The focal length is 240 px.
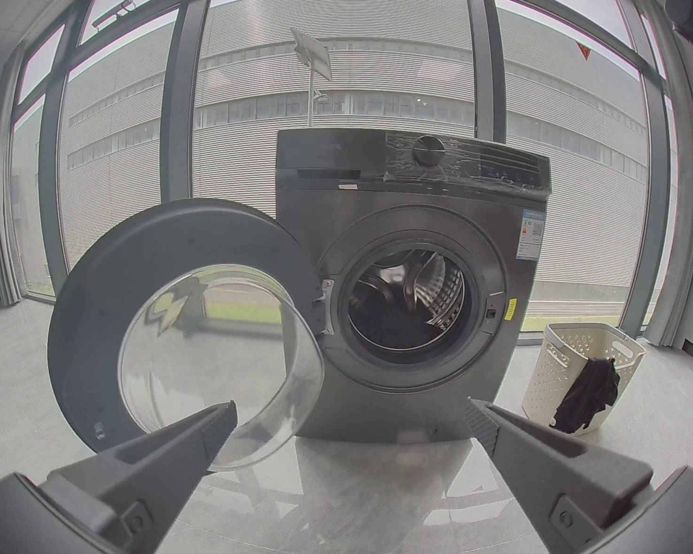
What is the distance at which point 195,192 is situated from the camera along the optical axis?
3.632 feet

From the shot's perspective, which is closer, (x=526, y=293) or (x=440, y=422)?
(x=526, y=293)

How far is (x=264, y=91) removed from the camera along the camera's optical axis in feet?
3.153

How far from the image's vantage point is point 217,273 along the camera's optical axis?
29.8 centimetres

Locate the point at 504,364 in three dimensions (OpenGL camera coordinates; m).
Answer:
(0.421, -0.232, -0.555)

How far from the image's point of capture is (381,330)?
2.171 ft

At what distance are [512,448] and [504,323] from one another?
56.4cm

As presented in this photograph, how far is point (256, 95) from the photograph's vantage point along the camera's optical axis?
3.176 ft

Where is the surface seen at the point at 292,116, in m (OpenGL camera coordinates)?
(-0.249, 0.746, -0.994)

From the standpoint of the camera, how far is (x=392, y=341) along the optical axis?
651mm

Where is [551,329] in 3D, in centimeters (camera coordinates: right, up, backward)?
(69.2, -17.4, -66.1)

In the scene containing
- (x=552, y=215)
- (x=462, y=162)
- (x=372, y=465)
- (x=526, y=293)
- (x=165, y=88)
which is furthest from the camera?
(x=552, y=215)

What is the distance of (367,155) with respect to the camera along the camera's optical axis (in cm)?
42.9

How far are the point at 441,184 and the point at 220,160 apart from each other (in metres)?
1.100

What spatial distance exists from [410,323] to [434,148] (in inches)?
17.68

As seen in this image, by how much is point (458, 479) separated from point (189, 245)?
33.12 inches

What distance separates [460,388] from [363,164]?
0.595 metres

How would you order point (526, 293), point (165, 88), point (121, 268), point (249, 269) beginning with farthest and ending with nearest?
point (165, 88)
point (526, 293)
point (249, 269)
point (121, 268)

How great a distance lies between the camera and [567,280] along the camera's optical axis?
112.2 centimetres

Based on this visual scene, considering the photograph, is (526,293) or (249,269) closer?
(249,269)

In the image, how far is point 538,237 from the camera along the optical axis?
45.7cm

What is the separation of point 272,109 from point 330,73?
0.320 meters
